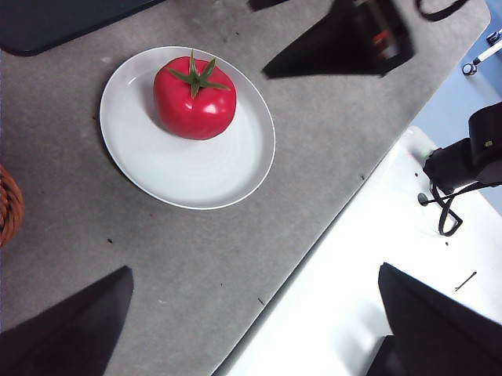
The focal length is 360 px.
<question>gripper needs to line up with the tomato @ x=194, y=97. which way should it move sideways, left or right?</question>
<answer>left</answer>
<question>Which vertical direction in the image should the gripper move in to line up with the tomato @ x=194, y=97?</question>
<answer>up</answer>
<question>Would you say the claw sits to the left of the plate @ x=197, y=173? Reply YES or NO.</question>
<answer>NO</answer>
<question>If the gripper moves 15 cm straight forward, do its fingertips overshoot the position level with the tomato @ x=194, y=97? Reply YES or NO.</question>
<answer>NO</answer>
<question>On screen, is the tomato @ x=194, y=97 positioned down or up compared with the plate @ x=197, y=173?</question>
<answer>up</answer>
